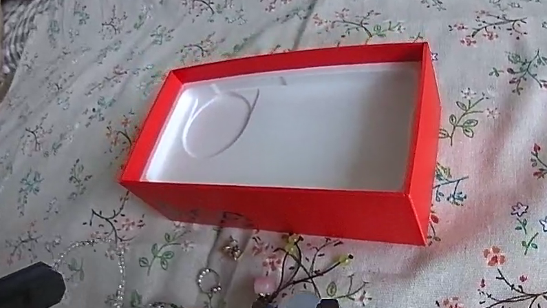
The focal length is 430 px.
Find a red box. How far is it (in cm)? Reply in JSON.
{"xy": [354, 172], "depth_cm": 20.6}
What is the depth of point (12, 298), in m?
0.157
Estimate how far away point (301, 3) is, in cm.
37.5
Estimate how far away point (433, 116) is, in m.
0.216
